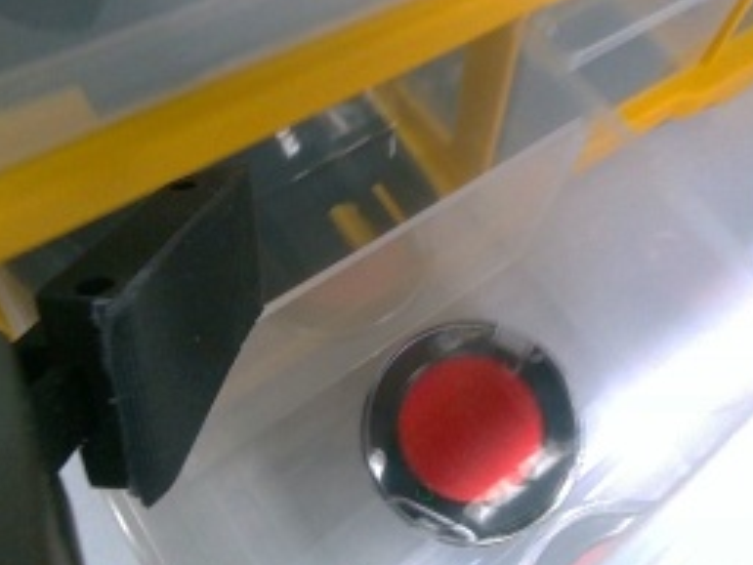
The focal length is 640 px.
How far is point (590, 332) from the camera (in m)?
0.230
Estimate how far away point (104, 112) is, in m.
0.103
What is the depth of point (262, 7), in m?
0.107
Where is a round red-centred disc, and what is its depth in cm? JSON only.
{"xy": [473, 420], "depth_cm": 17.6}
